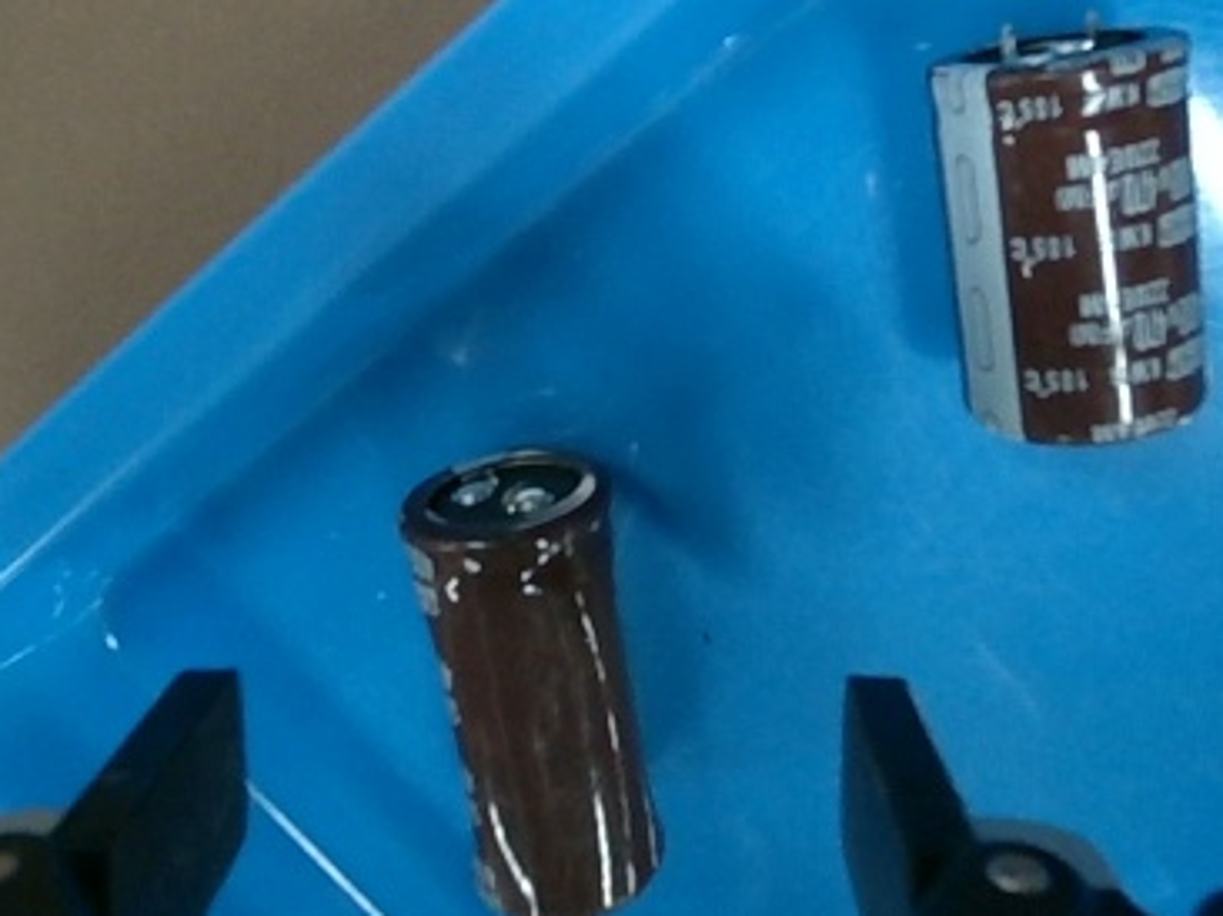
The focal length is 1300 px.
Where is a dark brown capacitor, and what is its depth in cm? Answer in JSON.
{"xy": [536, 690], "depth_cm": 17.4}
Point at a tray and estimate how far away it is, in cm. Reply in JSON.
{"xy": [549, 178], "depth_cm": 17.2}
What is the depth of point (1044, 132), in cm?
14.3
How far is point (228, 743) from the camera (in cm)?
15.2
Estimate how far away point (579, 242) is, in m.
0.182
